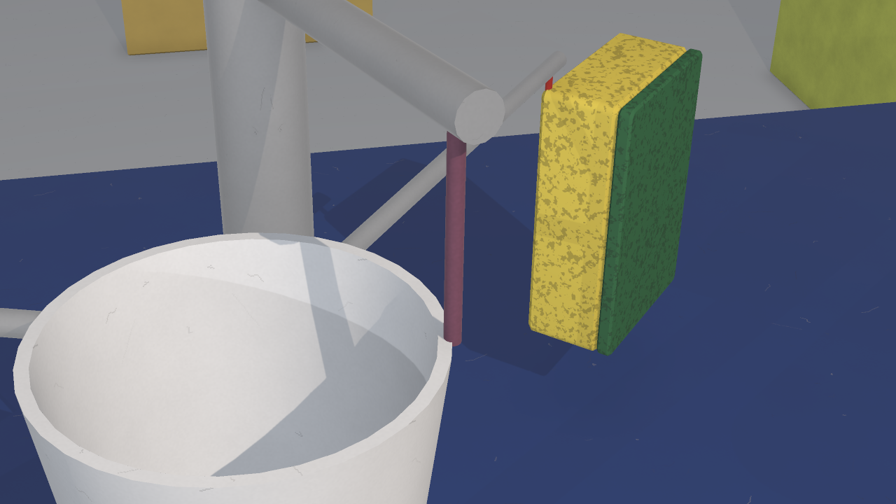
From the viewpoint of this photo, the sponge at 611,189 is 50.4 cm away.
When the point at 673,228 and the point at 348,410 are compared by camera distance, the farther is the point at 673,228.
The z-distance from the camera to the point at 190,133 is 236.9 cm.
